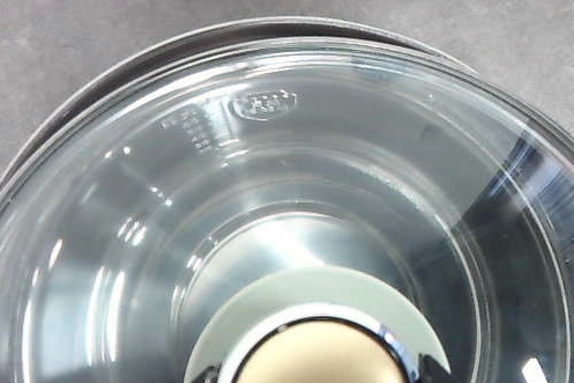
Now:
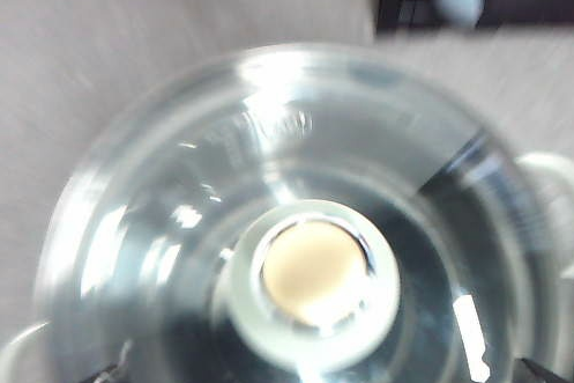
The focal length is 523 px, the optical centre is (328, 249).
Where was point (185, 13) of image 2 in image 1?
out of view
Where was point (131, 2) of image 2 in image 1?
out of view
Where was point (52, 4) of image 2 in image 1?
out of view
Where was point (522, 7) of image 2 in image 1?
out of view
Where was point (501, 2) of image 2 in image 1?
out of view
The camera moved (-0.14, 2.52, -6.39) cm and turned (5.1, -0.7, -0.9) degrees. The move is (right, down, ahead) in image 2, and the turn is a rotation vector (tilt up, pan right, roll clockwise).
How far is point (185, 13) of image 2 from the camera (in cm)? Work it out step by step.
Match in image 1: out of view, so can't triangulate
Depth ~ 42.2 cm
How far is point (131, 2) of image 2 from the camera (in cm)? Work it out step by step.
Match in image 1: out of view, so can't triangulate
Depth ~ 42.2 cm
